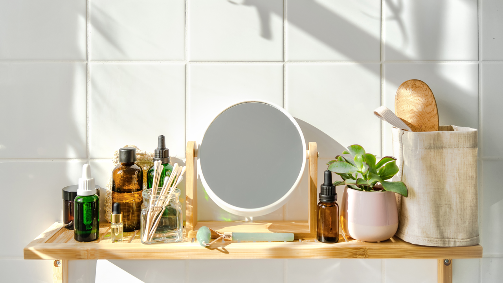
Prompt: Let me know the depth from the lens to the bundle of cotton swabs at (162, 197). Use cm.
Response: About 47.0cm

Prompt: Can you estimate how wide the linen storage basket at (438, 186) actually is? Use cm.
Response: About 9.5cm

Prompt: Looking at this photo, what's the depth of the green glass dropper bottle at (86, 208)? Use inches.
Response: About 18.7in

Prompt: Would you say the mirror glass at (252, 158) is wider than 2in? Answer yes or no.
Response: Yes

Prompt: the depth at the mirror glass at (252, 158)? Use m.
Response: About 0.509m

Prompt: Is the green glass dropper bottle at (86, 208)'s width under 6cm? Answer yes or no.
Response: Yes

